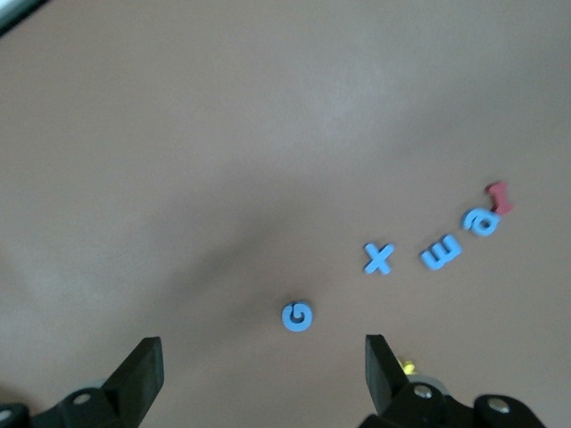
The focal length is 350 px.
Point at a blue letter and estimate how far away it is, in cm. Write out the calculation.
Pixel: (434, 258)
Endpoints: (425, 264), (457, 241)
Span in pixels = √((457 - 425)² + (264 - 241)²) = 39 px
Real span ≈ 4.1 cm
Distance = focal length × real span / span in pixels = 350 × 4.1 / 39 = 36.8 cm
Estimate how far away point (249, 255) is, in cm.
36.4
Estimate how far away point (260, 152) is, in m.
0.347
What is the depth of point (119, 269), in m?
0.367
